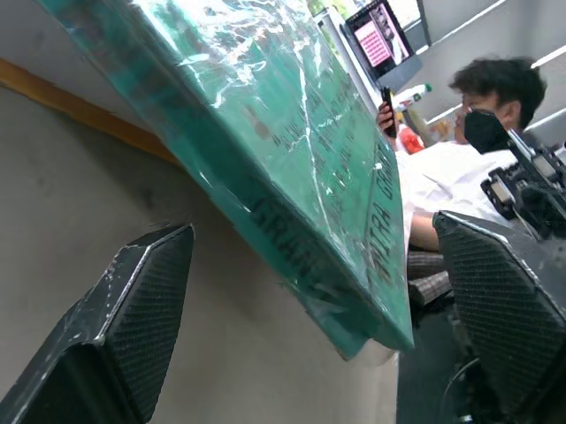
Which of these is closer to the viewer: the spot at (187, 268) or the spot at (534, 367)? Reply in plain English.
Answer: Between the spot at (187, 268) and the spot at (534, 367), the one that comes first in depth is the spot at (534, 367).
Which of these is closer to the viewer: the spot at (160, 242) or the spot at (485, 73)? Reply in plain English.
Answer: Between the spot at (160, 242) and the spot at (485, 73), the one that comes first in depth is the spot at (160, 242).
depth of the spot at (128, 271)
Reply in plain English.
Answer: From where the picture was taken, the spot at (128, 271) is about 6.9cm away.
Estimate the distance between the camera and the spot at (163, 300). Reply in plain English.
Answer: The z-distance from the camera to the spot at (163, 300) is 7.9cm.
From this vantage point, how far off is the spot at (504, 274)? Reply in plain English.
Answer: The depth of the spot at (504, 274) is 7.1cm.
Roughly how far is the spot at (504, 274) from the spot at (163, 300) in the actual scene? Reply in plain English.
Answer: The real-world distance between the spot at (504, 274) and the spot at (163, 300) is approximately 7.4cm.
